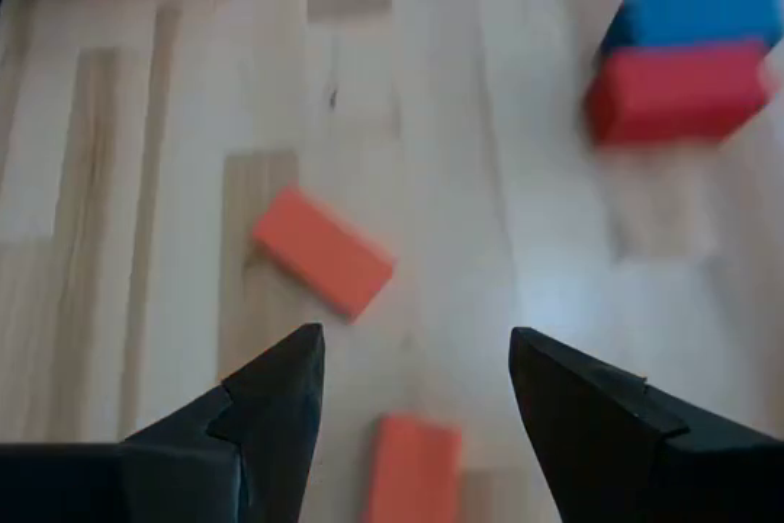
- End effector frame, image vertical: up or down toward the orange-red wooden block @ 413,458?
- down
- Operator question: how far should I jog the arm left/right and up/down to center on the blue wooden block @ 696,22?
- 4.9 in right / 3.2 in up
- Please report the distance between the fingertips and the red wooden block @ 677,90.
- 6.4 in
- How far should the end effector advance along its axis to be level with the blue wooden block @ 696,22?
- 4.9 in
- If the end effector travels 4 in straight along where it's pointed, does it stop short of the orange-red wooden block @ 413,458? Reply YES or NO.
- NO
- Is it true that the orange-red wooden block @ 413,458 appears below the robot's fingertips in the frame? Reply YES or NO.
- YES
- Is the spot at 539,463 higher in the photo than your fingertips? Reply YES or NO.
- NO
